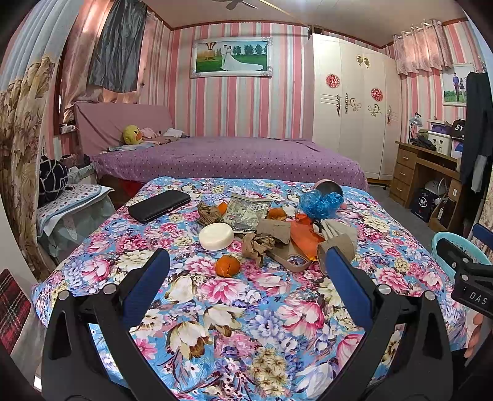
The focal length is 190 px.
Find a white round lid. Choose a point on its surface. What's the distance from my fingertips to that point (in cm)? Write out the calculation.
Where the fingertips would meet: at (245, 246), depth ≈ 13.1 cm
White round lid: at (214, 237), depth ≈ 30.8 cm
Forward = object depth − fingertip depth = 30.8 − 13.1 = 17.7 cm
Right of the fingertips ≈ -5.2 cm
Down from the fingertips ≈ 3.3 cm
Straight-line distance = √(forward² + right² + down²) = √(17.7² + (-5.2)² + 3.3²) = 18.7 cm
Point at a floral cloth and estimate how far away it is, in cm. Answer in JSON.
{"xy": [269, 332], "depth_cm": 16.5}
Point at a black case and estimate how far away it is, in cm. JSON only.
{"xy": [149, 209], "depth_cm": 39.3}
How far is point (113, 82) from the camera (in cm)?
132.1
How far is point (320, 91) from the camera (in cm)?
212.2
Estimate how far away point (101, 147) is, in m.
1.361
